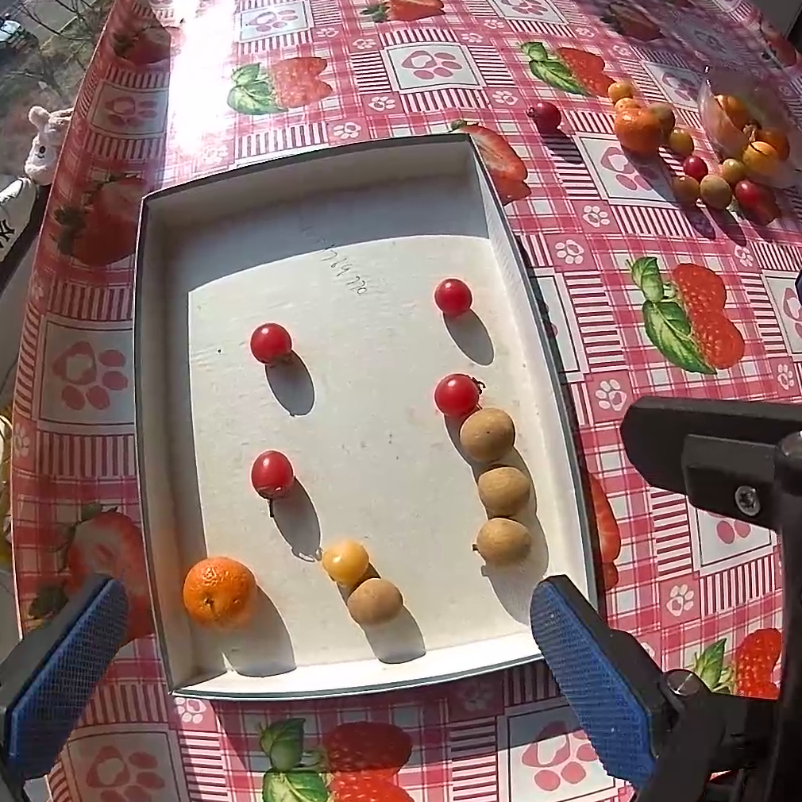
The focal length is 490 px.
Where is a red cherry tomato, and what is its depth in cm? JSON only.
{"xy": [453, 297], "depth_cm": 24.9}
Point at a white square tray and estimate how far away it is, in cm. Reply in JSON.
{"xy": [330, 244], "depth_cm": 28.0}
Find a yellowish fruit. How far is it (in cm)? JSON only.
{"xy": [374, 602], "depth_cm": 21.9}
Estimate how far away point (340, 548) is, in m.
0.23
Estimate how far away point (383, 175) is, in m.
0.28
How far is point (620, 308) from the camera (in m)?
0.26
